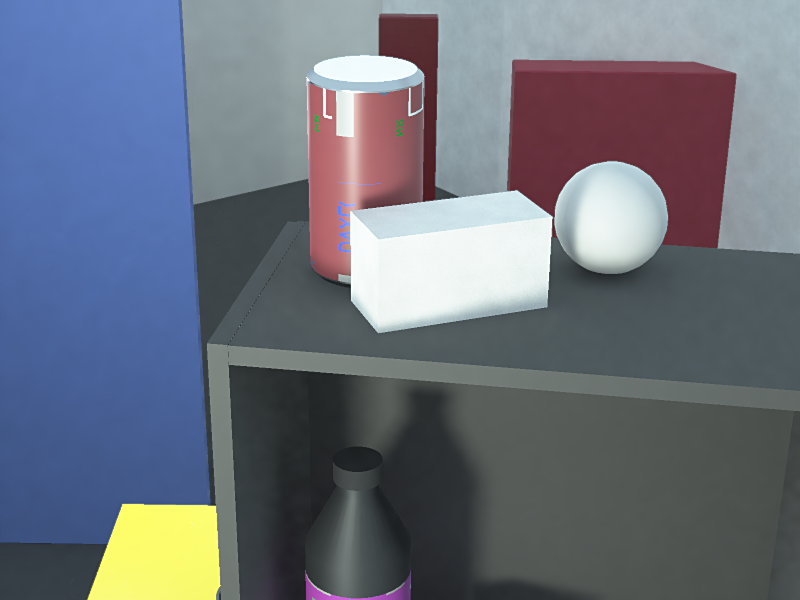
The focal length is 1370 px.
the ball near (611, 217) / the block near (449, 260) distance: 103 mm
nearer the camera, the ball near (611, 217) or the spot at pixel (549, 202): the ball near (611, 217)
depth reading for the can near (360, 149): 753 mm
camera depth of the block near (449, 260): 736 mm
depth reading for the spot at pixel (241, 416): 762 mm
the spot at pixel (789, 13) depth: 3786 mm
